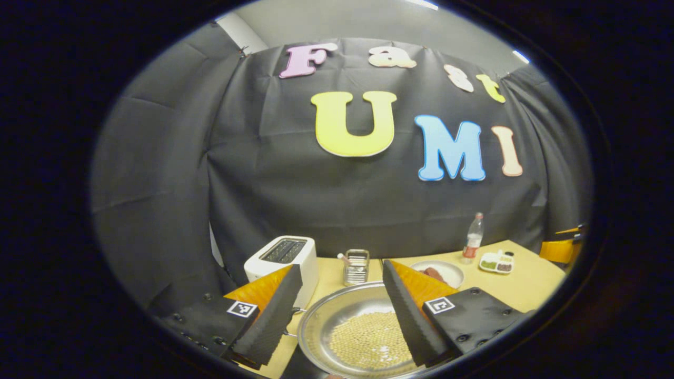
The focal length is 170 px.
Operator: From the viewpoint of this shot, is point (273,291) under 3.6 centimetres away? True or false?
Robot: False.
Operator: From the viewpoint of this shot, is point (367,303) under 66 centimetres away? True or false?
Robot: True.
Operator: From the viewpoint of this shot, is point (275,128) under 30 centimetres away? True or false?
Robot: False.
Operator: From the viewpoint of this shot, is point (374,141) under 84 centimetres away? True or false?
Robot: True.
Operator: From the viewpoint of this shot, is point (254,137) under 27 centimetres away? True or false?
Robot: False.
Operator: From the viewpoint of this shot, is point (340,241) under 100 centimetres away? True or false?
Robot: True.
